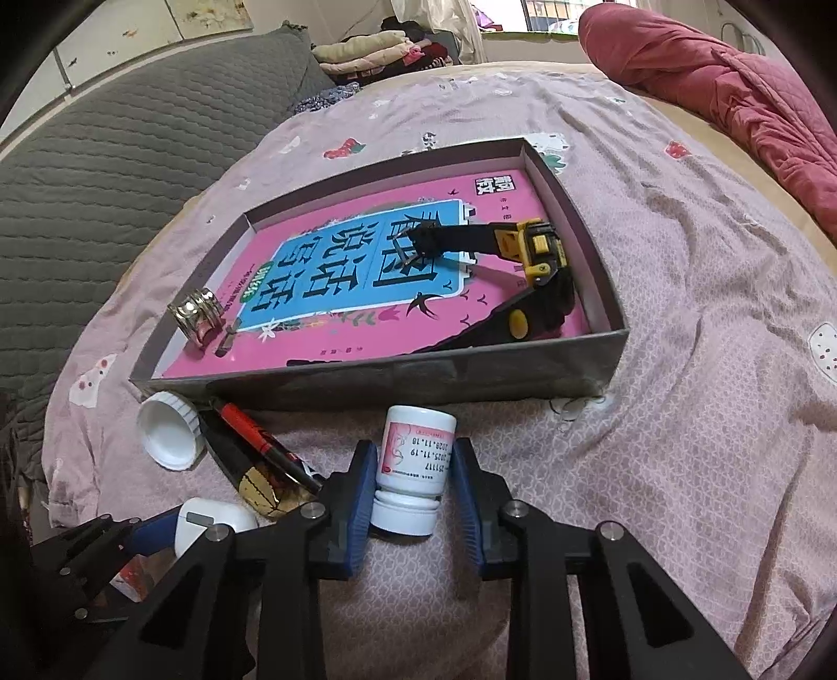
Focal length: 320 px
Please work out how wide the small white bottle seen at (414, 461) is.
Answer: Roughly 2.4 cm.
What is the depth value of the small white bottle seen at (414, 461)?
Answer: It's roughly 10.5 cm from the lens.
